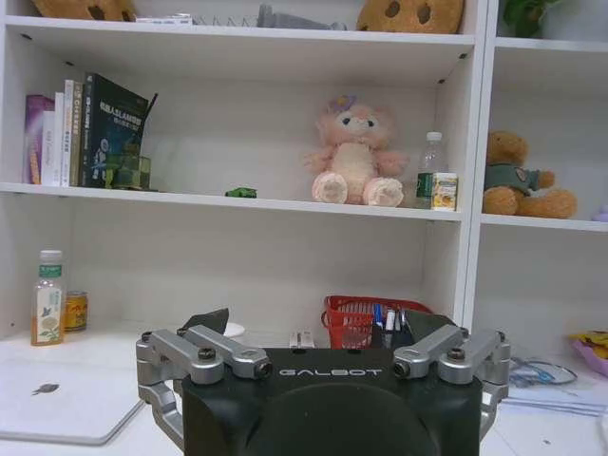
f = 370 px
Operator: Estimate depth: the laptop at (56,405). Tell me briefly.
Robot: Approximately 54.8 centimeters.
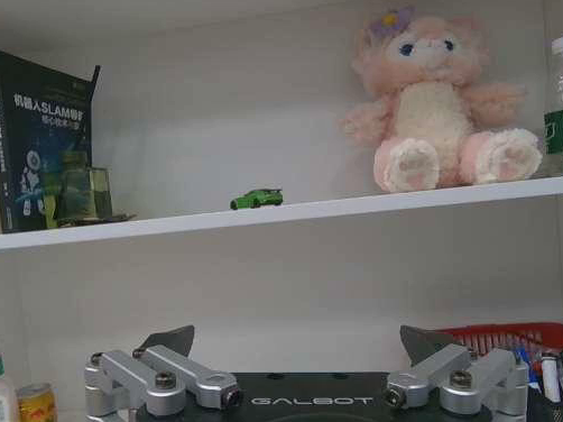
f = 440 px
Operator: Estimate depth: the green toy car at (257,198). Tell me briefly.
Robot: Approximately 56.2 centimeters.
